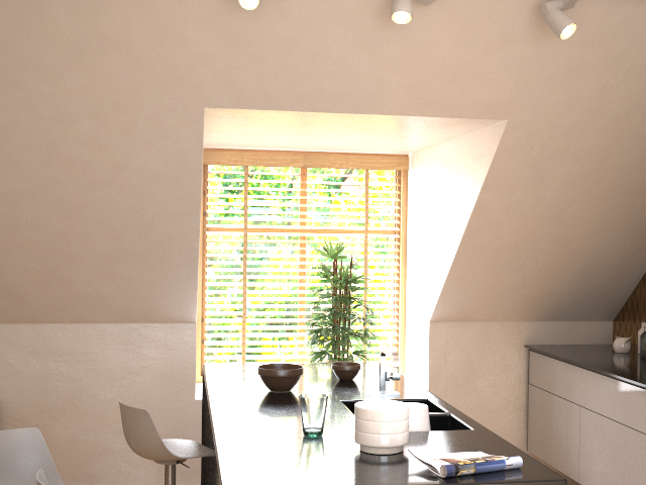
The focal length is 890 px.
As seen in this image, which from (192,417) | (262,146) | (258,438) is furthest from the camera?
(262,146)

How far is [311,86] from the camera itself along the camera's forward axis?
4041 millimetres

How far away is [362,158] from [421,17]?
92.5 inches

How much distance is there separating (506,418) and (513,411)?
65mm

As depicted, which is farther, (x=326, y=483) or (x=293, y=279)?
(x=293, y=279)

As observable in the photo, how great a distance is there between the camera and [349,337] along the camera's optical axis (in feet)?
19.4

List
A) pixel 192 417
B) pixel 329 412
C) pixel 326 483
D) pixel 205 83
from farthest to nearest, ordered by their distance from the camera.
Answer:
pixel 192 417 → pixel 205 83 → pixel 329 412 → pixel 326 483

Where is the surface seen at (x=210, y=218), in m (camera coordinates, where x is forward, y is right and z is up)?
(5.99, -0.75, 0.16)

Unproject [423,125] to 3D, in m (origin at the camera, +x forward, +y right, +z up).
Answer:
(4.60, 0.52, 0.60)

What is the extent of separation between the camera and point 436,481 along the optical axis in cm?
257

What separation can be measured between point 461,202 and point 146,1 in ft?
7.13

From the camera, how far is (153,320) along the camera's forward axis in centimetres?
537

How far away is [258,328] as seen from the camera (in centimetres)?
604

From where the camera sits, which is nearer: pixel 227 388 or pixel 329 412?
pixel 329 412

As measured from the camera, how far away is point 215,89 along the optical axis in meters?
4.01

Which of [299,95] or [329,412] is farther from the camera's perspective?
[299,95]

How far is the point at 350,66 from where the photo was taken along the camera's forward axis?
3969 mm

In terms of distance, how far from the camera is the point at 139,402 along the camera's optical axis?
5382mm

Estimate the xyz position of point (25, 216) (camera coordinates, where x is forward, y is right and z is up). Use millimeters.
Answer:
(4557, -1493, 130)

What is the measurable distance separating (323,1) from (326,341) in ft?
8.20

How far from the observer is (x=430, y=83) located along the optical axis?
409cm

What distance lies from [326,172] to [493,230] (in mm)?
1608

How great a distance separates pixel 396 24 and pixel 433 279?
2.14 meters
